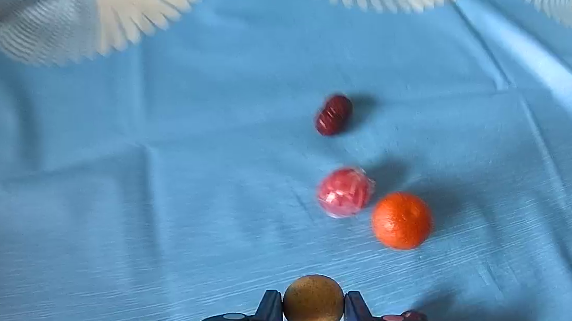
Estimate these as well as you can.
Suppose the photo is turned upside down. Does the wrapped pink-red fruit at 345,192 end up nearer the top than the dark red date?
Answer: yes
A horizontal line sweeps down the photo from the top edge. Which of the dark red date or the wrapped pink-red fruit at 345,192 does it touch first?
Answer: the dark red date
